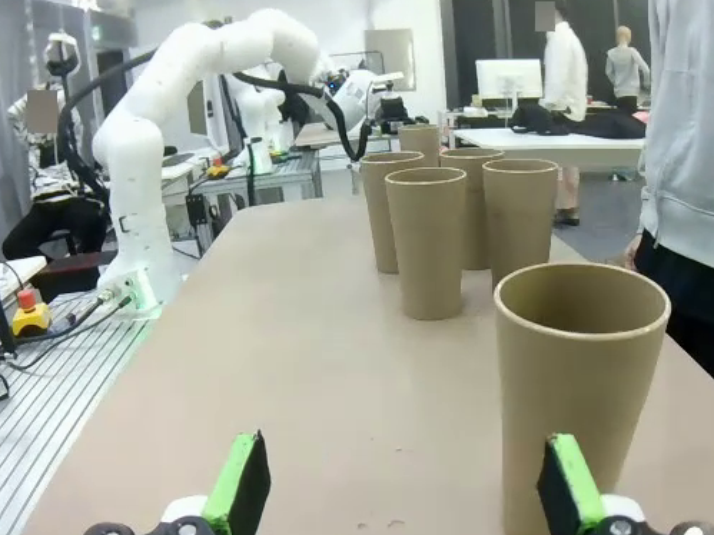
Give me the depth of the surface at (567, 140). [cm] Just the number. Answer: 190.9
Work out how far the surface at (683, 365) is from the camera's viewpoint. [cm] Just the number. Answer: 43.0
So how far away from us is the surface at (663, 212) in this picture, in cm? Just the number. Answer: 68.7
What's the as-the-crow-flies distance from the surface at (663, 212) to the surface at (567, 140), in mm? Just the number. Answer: 1347
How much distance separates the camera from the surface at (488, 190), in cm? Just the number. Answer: 56.9
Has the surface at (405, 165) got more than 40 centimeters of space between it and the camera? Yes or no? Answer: yes
